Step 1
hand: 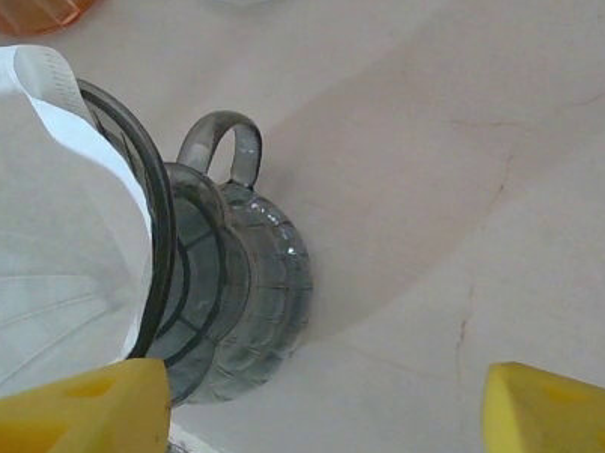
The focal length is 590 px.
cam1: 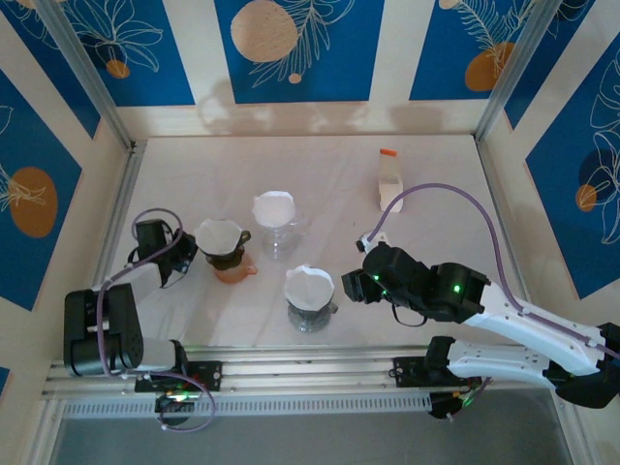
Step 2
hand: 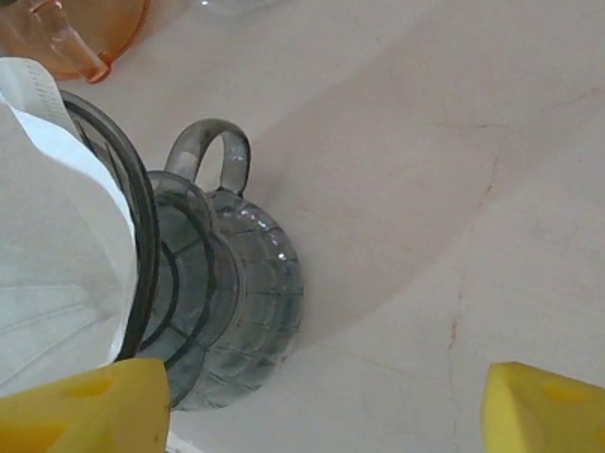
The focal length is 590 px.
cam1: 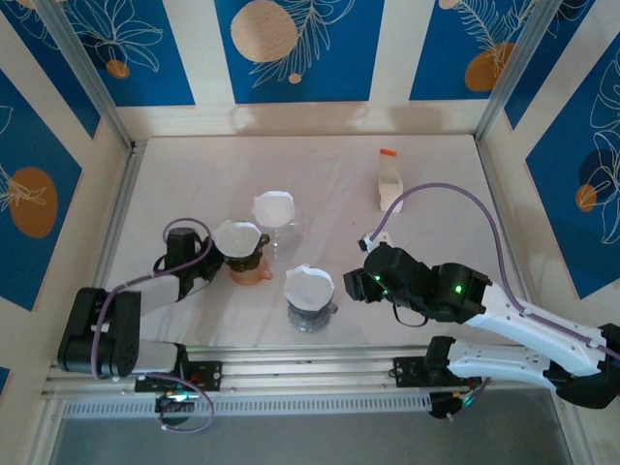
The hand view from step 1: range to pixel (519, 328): 29 cm.
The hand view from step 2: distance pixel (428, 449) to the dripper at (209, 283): 14 cm.
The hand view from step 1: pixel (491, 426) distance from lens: 9 cm.
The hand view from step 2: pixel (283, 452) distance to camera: 30 cm.
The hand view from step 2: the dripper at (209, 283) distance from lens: 22 cm.
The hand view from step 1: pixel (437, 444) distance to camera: 29 cm.
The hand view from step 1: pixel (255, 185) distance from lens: 33 cm.
